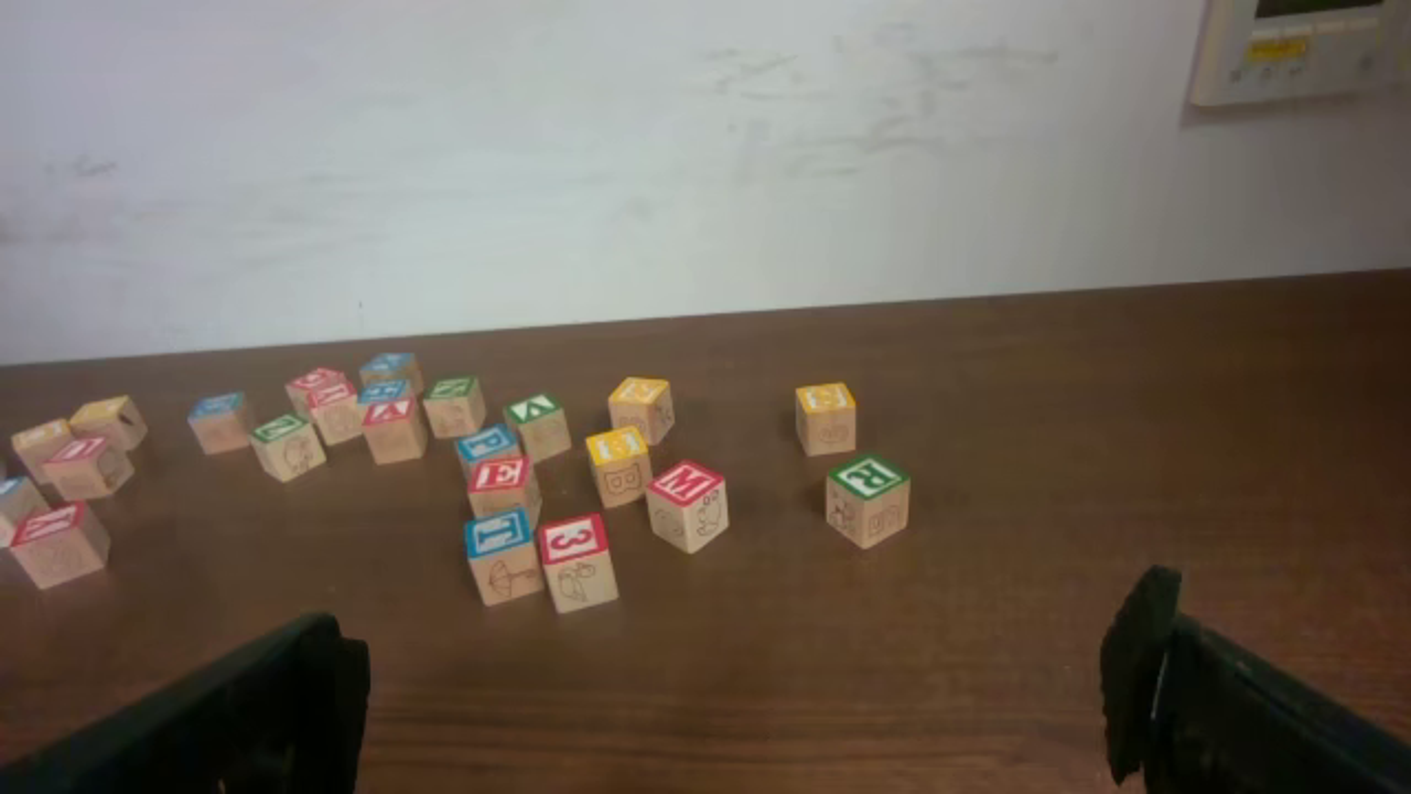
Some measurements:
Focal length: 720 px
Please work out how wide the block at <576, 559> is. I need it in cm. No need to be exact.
About 3cm
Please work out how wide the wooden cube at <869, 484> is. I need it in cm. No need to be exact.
About 4cm
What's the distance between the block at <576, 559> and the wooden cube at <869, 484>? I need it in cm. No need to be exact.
About 14cm
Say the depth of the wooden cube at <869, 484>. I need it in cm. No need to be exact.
About 35cm
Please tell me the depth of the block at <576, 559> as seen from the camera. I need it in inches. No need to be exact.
About 13in
